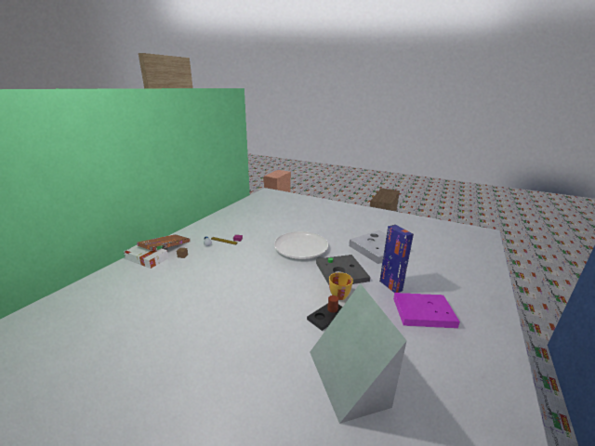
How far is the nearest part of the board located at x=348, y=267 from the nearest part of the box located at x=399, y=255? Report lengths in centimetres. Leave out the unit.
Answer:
2.4
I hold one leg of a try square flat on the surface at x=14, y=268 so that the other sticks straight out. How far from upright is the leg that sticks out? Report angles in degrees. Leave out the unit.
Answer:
90
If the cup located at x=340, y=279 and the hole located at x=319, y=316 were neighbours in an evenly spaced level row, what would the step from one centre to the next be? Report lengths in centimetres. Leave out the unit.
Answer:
9.6
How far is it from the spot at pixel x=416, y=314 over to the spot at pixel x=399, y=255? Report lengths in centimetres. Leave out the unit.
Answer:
13.1
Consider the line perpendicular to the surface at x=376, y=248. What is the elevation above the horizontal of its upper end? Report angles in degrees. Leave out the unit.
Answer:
89
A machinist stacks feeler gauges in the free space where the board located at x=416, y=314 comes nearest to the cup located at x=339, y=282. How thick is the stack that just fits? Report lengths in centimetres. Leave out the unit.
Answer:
9.9
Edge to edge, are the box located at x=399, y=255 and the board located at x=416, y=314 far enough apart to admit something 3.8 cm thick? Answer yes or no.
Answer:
no
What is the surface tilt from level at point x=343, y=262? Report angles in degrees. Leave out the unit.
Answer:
1
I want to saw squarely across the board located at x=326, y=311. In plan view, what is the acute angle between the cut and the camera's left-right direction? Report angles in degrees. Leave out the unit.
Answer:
47
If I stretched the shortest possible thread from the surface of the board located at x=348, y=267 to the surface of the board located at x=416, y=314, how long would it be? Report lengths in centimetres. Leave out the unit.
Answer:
7.8
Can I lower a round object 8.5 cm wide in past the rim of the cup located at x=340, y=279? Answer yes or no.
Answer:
no
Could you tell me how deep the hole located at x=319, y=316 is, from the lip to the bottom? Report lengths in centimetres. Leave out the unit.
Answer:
0.6
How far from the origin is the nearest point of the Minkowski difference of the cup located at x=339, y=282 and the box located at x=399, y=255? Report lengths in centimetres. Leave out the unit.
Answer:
9.7
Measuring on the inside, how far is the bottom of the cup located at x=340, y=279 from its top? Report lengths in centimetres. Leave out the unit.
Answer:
4.0
